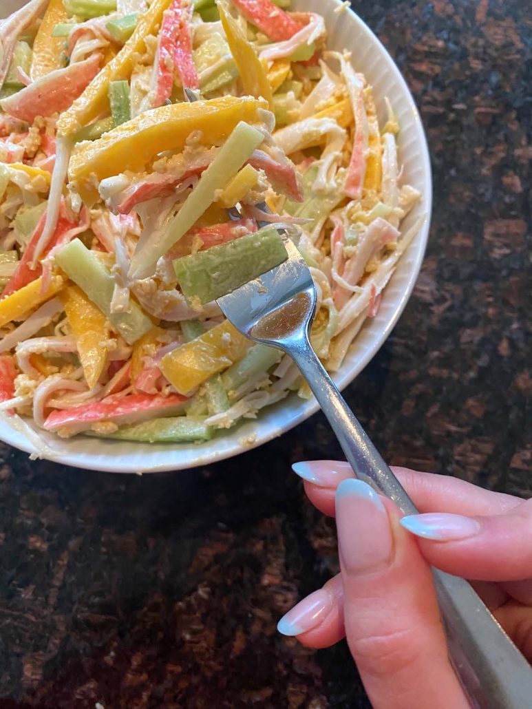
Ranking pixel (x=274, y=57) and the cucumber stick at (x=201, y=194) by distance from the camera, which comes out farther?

Pixel (x=274, y=57)

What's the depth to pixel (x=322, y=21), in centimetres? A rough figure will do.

28cm

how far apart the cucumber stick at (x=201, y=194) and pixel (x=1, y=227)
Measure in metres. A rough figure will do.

0.11m

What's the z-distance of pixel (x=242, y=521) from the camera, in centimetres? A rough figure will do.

27cm

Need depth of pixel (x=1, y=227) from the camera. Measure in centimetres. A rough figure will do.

26cm

